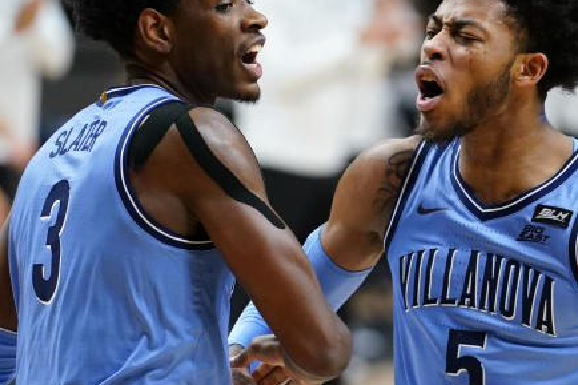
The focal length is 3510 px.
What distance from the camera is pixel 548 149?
6.26 meters

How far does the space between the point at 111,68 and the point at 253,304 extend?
1739 centimetres

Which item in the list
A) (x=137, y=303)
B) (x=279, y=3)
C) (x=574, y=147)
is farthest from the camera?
(x=279, y=3)

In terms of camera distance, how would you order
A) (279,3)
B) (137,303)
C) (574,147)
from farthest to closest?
(279,3) → (574,147) → (137,303)

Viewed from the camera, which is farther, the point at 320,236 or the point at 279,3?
the point at 279,3

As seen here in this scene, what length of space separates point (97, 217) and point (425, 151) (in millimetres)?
1239

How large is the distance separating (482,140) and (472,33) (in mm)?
199

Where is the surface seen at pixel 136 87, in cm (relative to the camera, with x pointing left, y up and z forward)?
(24, 17, 562)

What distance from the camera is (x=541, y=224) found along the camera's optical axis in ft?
19.9

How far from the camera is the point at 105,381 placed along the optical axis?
17.5 feet

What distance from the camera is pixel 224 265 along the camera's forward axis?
551 centimetres

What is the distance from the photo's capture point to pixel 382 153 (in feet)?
21.4

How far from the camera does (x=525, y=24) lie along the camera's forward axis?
248 inches

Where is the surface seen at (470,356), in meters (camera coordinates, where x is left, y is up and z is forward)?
(-0.31, -0.28, 6.06)

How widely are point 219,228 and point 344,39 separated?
1039 cm

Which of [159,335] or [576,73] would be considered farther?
[576,73]

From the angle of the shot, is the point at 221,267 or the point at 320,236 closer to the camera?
the point at 221,267

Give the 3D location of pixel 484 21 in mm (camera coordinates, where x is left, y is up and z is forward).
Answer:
(-347, 303, 6240)

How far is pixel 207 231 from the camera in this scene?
5.34 m

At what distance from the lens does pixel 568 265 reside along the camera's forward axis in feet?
19.6

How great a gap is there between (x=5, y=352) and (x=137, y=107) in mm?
759

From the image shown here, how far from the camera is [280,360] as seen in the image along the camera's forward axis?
599cm

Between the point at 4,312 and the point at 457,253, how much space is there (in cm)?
80
